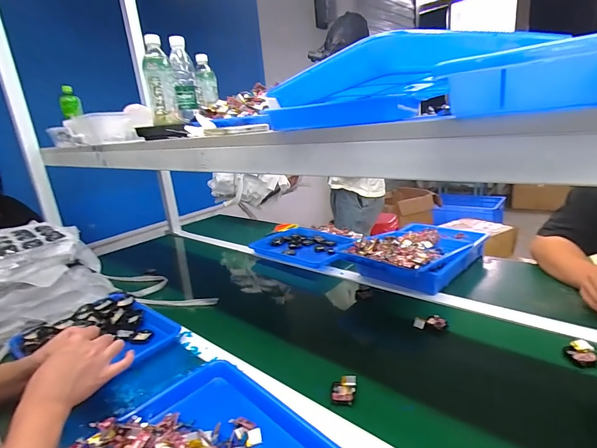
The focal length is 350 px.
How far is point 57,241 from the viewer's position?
0.825 m

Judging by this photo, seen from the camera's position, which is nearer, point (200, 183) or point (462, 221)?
point (200, 183)

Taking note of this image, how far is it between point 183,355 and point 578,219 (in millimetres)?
979

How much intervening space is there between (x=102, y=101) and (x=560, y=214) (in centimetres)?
147.9

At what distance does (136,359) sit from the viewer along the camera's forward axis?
66.8 cm

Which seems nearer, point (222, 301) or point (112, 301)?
point (112, 301)

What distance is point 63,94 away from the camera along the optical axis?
1.147 m

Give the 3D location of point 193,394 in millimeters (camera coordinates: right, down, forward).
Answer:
(-172, 278, 566)

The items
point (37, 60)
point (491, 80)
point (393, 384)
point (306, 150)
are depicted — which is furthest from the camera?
point (37, 60)

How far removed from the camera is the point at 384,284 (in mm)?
879

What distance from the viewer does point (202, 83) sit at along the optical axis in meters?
0.931

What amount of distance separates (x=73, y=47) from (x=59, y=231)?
2.352ft

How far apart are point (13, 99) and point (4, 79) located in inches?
2.18

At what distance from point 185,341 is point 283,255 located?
446 millimetres

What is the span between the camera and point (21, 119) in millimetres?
1051

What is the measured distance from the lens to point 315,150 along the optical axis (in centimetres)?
41.0

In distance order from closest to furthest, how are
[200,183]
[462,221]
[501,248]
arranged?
[200,183] → [501,248] → [462,221]

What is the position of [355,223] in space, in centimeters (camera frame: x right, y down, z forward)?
(24.8, -0.1, 150.7)

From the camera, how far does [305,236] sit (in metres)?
1.210

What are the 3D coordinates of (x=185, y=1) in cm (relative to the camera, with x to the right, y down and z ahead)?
(-49.4, -97.3, 151.3)

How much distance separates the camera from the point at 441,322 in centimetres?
69.7

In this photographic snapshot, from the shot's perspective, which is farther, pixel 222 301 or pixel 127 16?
pixel 222 301

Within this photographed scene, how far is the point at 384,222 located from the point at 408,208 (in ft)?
1.451
